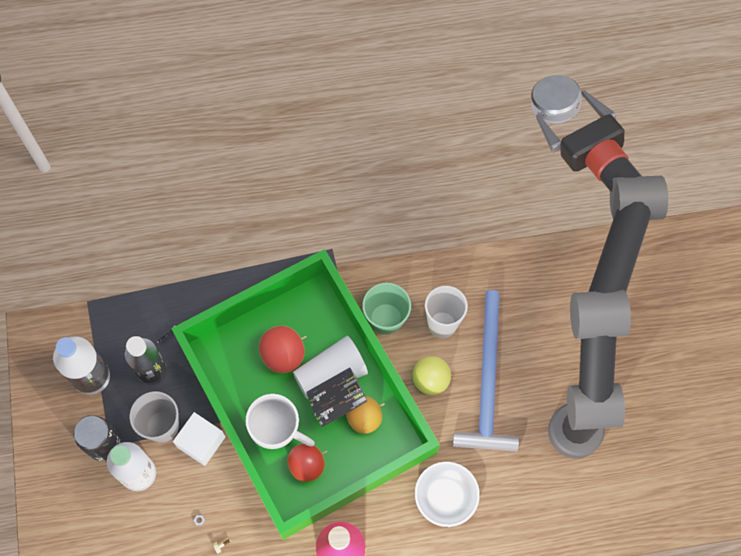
For this image, determine the depth of the hammer at [488, 389]. I need it in metres. Format: JSON
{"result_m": 2.01}
I'm checking: the can at [556, 98] further than 0.8 m from the camera? Format: JSON
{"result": true}
Depth estimate for the spot at [27, 489], please. I need it in metres. Format: JSON
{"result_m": 1.97}
What's the z-distance of the jar at [95, 436] from the camera, in metres? Format: JSON
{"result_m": 1.90}
Determine the distance from the can at [556, 98] to the hammer at [488, 389]. I need it in metres. Format: JSON
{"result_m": 0.51}
